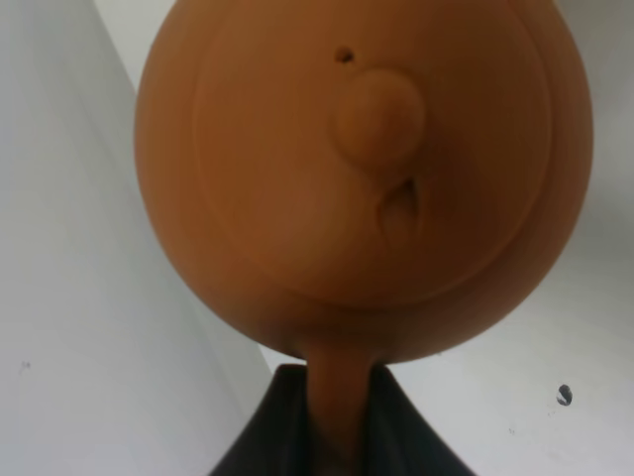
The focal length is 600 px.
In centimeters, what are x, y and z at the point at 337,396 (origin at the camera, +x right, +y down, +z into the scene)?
(0.3, 2.5, 9.3)

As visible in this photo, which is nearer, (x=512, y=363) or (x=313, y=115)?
(x=313, y=115)

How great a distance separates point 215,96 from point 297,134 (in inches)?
0.55

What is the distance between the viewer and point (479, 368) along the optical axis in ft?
0.859

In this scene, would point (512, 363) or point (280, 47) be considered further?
point (512, 363)

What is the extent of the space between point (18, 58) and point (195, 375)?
24.0 cm

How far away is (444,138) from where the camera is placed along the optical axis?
0.286 ft

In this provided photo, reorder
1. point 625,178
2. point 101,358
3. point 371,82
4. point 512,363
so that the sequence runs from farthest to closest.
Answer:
point 101,358 > point 512,363 > point 625,178 > point 371,82

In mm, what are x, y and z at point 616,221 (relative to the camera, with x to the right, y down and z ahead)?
(91, -4, 184)

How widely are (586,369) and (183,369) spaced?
0.948ft

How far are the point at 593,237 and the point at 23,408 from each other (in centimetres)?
34.0

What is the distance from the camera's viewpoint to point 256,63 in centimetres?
8.8

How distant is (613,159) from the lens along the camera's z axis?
17.6 centimetres

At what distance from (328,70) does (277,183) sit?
0.018 m

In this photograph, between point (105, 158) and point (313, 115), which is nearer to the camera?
point (313, 115)

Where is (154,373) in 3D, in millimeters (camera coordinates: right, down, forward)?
(-111, 95, 416)

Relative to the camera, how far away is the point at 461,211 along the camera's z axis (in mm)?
90

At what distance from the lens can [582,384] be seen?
21.9 cm

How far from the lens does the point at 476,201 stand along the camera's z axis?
9.0 centimetres

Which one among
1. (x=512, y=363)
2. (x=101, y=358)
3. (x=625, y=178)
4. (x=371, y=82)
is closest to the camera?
(x=371, y=82)

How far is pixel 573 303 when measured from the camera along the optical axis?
209mm

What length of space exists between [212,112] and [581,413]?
0.196 m

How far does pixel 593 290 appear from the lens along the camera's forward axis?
20.0 centimetres
